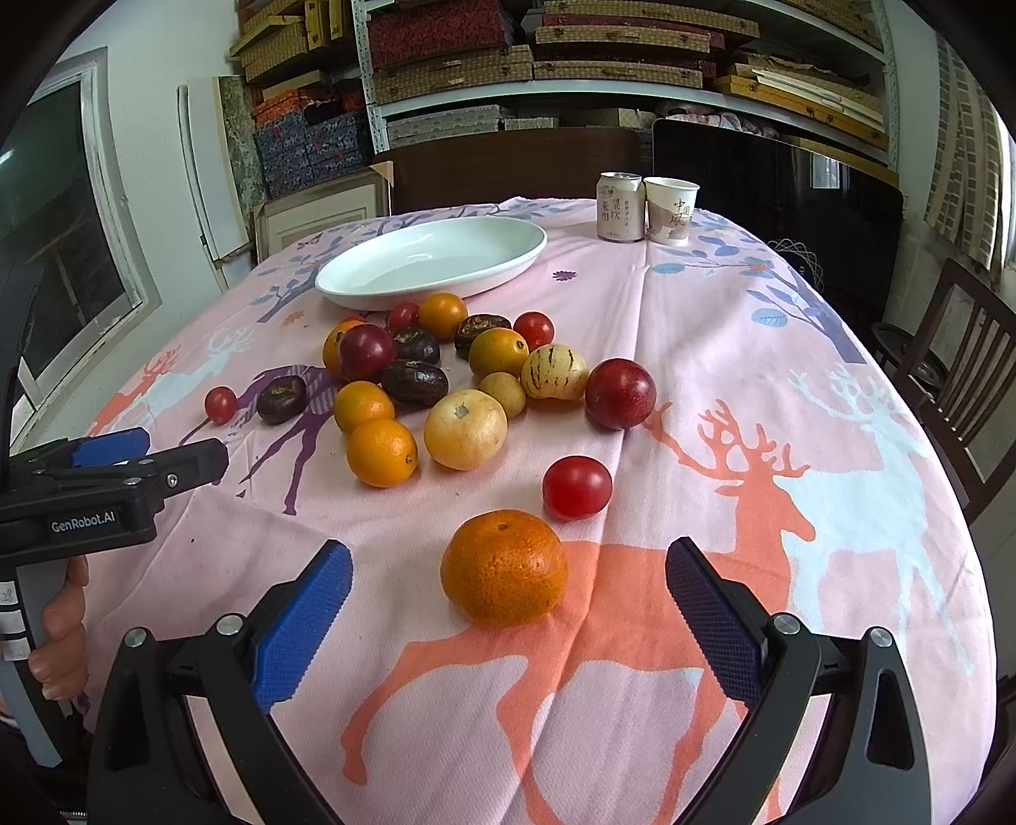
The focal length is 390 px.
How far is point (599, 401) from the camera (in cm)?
20.4
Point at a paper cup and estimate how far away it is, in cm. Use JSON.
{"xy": [668, 196], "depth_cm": 38.3}
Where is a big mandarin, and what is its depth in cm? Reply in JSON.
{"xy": [502, 562], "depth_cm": 12.3}
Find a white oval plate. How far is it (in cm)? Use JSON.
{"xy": [463, 256], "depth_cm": 43.3}
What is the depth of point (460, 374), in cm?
26.7
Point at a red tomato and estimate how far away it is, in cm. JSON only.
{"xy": [576, 482], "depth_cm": 16.5}
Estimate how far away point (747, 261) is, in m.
0.367
